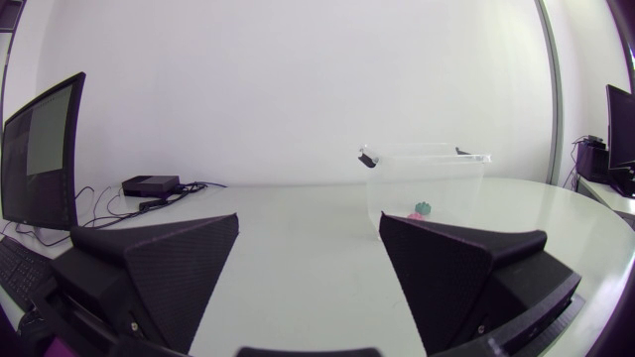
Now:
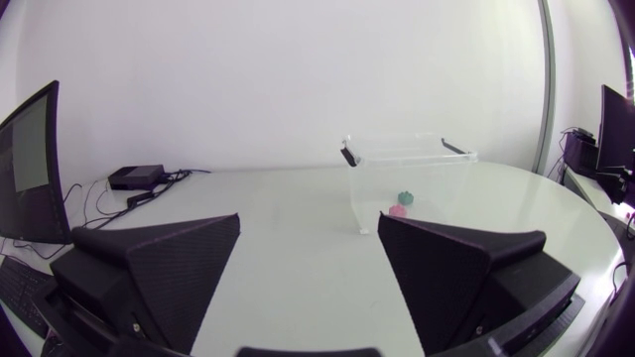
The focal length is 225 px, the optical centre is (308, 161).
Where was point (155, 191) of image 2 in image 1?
[168, 199]
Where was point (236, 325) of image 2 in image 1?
[240, 324]
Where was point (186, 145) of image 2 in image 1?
[202, 158]
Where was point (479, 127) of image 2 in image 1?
[492, 143]
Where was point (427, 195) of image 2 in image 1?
[444, 205]
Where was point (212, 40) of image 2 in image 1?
[233, 57]
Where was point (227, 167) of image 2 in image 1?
[243, 182]
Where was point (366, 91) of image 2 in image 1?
[381, 109]
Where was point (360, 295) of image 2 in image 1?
[378, 297]
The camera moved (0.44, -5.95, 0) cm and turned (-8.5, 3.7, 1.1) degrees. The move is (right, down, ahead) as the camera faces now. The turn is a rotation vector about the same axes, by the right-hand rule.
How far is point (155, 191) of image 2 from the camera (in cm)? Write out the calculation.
Same point in image 1: (168, 199)
Lens distortion: too large to triangulate
Estimated depth ≈ 63.9 cm
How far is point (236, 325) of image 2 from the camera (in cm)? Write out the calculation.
Same point in image 1: (240, 324)
Lens distortion: too large to triangulate
Estimated depth ≈ 25.0 cm
